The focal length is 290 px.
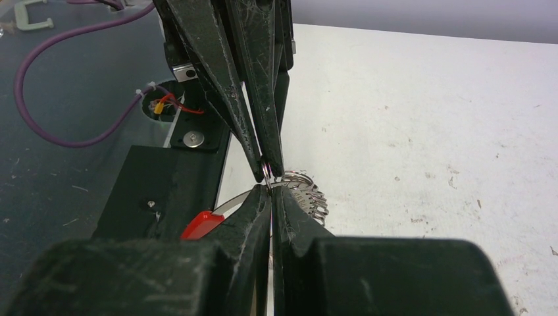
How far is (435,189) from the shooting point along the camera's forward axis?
0.388m

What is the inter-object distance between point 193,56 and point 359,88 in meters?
0.405

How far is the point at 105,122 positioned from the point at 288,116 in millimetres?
280

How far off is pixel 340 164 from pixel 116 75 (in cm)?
40.7

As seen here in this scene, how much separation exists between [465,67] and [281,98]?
0.531 metres

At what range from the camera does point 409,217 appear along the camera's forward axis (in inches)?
14.29

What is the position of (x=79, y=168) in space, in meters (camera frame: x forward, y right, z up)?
(0.386, -0.270, -0.015)

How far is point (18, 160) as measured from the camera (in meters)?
0.389

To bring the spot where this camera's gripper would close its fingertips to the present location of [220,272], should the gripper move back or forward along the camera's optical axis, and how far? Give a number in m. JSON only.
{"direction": "back", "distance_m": 0.105}

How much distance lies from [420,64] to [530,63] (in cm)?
22.5

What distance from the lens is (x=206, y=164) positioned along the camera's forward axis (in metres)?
0.395

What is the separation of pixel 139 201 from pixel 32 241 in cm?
12.2

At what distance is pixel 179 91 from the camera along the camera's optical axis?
18.59 inches

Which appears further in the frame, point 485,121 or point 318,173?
point 485,121

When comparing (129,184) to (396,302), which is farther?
(129,184)

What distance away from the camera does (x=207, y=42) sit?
0.126 metres

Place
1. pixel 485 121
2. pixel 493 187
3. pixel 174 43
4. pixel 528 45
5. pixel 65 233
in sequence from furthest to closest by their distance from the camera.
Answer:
1. pixel 528 45
2. pixel 485 121
3. pixel 493 187
4. pixel 65 233
5. pixel 174 43

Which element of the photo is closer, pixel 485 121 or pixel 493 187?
pixel 493 187

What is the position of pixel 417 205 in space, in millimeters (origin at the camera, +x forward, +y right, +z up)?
(373, 185, -63)

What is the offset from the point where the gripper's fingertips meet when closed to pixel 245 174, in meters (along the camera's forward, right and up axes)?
(0.241, -0.040, -0.005)

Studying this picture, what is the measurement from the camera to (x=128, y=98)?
1.511 feet

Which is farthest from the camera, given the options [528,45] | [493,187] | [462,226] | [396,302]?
[528,45]

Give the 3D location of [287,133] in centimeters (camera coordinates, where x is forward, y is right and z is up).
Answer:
(43.4, 1.7, 3.6)

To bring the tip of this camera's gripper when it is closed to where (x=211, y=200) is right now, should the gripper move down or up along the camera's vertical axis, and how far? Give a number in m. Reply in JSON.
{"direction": "down", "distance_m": 0.037}

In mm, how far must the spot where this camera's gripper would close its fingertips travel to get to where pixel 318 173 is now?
254

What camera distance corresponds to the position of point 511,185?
39.6 centimetres

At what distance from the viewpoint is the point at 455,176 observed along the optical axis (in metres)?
0.401
